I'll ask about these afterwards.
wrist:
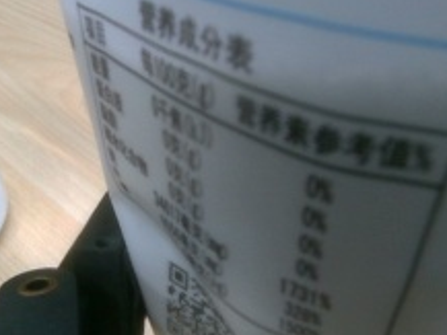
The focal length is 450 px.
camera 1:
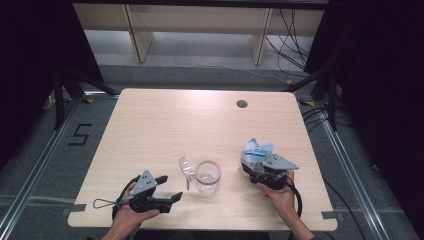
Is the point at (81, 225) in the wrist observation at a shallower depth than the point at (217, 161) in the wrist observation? nope
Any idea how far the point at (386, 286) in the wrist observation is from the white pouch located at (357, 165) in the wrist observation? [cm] 1.6 cm
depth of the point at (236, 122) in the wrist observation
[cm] 4.4 cm
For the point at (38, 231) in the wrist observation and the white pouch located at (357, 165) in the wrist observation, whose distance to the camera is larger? the point at (38, 231) in the wrist observation
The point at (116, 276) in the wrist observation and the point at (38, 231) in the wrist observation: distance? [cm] 10.9 cm
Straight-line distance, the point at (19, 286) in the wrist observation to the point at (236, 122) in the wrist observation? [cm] 5.5 cm
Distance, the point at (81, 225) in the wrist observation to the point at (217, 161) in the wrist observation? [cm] 14.6 cm
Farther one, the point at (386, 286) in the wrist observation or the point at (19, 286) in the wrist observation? the point at (19, 286) in the wrist observation
